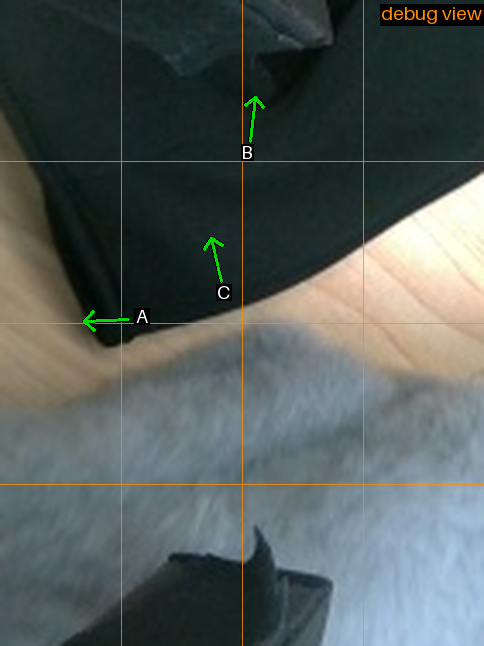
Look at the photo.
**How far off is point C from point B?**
0.032 meters

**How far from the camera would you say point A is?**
0.170 meters

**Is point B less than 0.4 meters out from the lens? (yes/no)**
yes

